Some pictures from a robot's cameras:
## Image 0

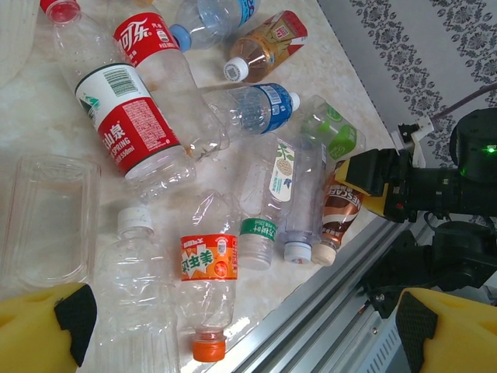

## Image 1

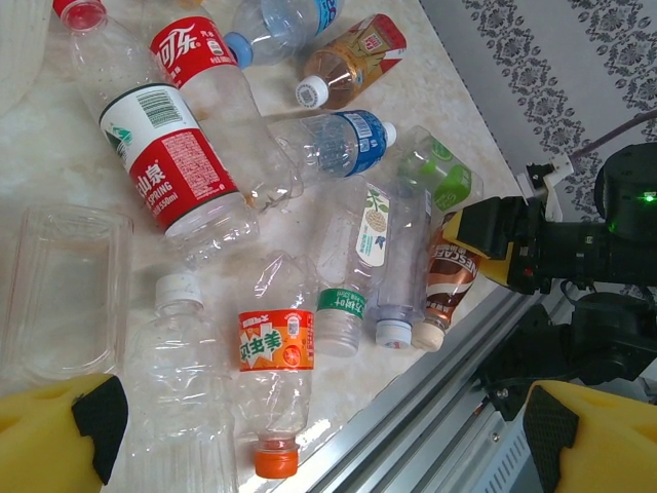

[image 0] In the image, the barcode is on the left.
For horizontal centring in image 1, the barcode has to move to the right.
